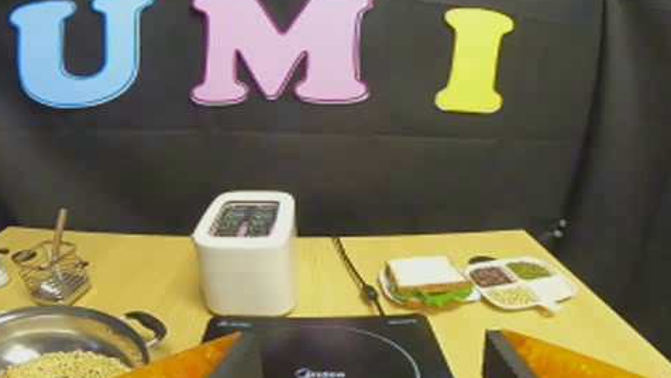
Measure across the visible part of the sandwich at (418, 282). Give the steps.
Physical span ≈ 12.1 cm
Opposite edges: (386, 282), (468, 282)
Span in pixels = 468 - 386 = 82 px
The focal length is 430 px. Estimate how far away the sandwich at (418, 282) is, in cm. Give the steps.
Distance from the camera = focal length · physical span / span in pixels = 430 · 12.1 / 82 = 63.5 cm
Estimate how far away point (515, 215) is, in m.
1.128
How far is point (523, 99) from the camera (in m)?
1.005
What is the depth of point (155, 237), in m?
0.840
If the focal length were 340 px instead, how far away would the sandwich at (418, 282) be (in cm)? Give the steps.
Distance from the camera = focal length · physical span / span in pixels = 340 · 12.1 / 82 = 50.2 cm
